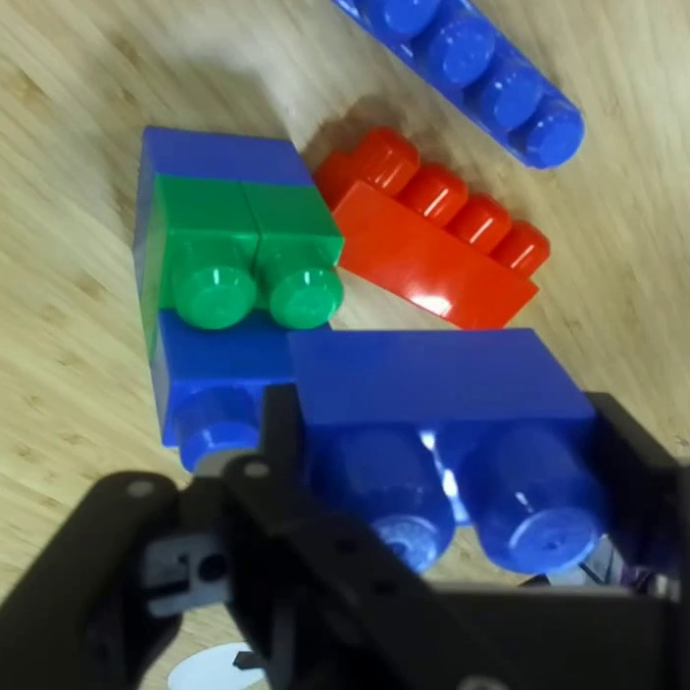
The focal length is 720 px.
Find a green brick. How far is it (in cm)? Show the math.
Pixel: (299, 235)
Endpoints: (256, 258), (342, 246)
Size in pixels = √((342 − 256)² + (258 − 246)²) = 87 px
Real size ≈ 3.2 cm
Depth = focal length × real size ÷ size in pixels = 720 × 3.2 ÷ 87 = 26.5 cm
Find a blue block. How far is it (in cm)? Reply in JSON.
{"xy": [420, 17], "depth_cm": 25.1}
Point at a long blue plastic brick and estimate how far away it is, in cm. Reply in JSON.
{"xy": [429, 404], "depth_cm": 15.0}
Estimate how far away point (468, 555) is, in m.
0.599
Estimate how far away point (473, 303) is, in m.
0.362
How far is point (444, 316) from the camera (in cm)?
36.3
